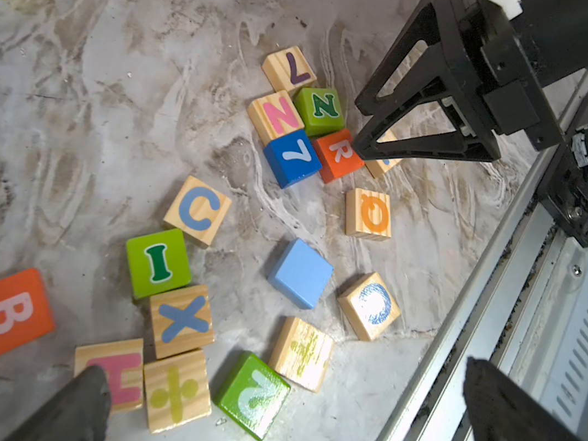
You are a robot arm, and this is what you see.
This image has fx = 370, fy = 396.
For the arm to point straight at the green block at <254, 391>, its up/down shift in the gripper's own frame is 9.7 cm down.
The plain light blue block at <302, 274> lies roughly 13.2 cm from the fingertips.
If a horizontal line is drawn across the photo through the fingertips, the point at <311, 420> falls below it.
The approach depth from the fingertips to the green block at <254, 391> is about 6.4 cm.
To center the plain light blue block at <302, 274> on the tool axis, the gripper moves 0.7 cm right and 6.7 cm down.
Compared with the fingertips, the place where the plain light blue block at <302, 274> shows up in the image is higher.
